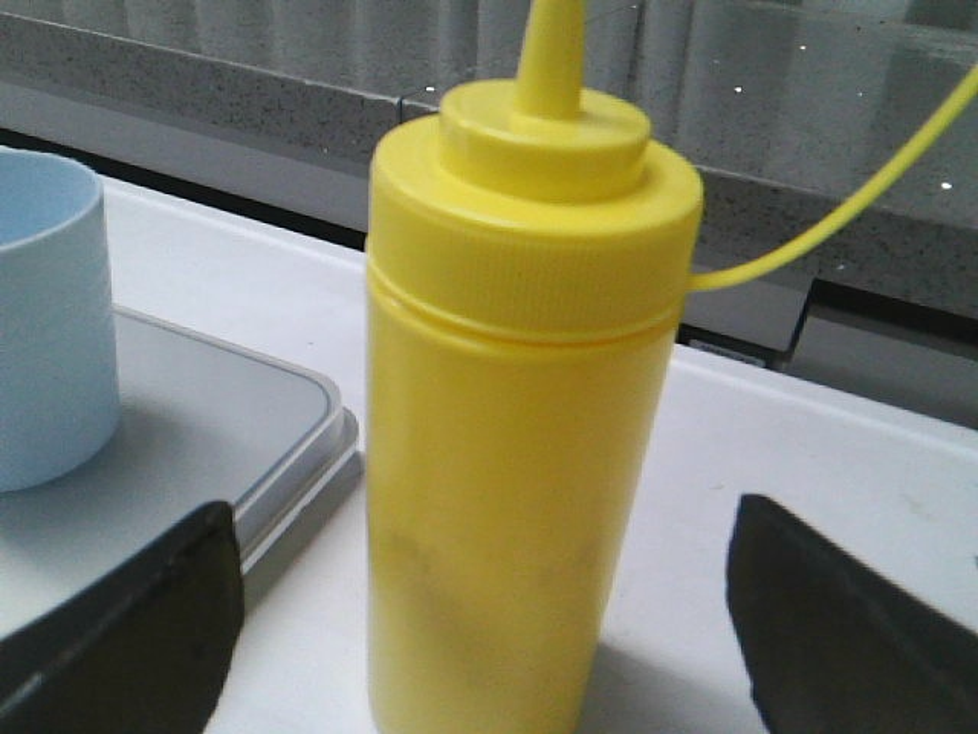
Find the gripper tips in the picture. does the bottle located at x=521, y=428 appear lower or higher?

higher

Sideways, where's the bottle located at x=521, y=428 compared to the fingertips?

0.003m right

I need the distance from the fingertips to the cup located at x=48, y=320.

approximately 0.150m

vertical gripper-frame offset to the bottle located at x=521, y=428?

0.012m up

